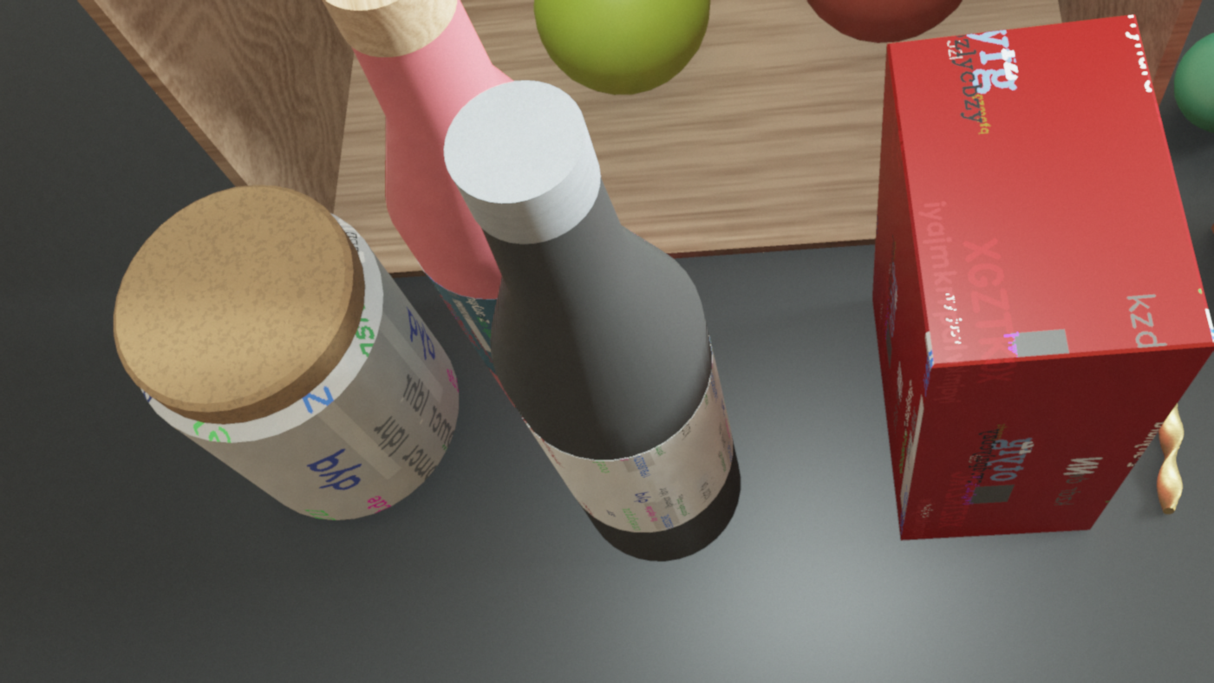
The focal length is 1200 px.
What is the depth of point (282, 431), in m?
0.383
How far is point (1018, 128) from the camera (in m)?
0.310
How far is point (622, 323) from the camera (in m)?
0.295
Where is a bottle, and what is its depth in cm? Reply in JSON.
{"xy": [595, 329], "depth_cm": 29.2}
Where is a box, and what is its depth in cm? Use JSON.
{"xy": [1027, 276], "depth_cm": 29.3}
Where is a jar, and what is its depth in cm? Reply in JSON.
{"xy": [287, 352], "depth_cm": 37.2}
